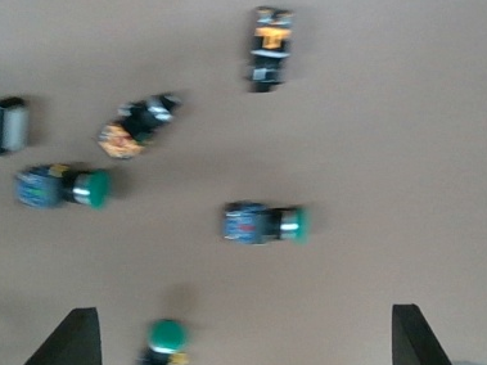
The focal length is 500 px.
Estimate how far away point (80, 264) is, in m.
0.521
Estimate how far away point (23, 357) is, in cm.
55.1
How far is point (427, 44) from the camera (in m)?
0.471
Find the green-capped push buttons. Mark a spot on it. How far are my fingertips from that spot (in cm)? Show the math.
Where the fingertips would meet: at (246, 314), depth ≈ 16.4 cm
Green-capped push buttons: at (265, 225), depth ≈ 49.1 cm
Ahead = object depth - fingertip depth = 49.1 - 16.4 = 32.7 cm
Right of the fingertips ≈ -0.3 cm
Down from the fingertips ≈ 3.1 cm
Distance = sqrt(ahead^2 + right^2 + down^2) = sqrt(32.7^2 + (-0.3)^2 + 3.1^2) = 32.8 cm
